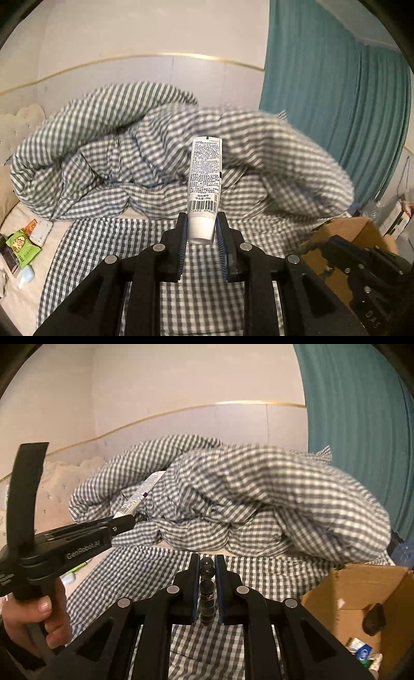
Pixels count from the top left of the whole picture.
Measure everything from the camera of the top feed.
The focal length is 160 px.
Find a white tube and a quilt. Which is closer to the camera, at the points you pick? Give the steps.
White tube: pixel (204, 189), depth ~ 12.9 cm
Quilt: pixel (160, 160), depth ~ 38.3 cm
Comparison: 12.9 < 38.3
Closer to the camera: white tube
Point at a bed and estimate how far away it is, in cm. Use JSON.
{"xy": [103, 248], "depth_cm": 34.3}
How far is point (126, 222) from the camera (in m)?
0.426
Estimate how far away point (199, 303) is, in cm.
26.3
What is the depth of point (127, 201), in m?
0.446
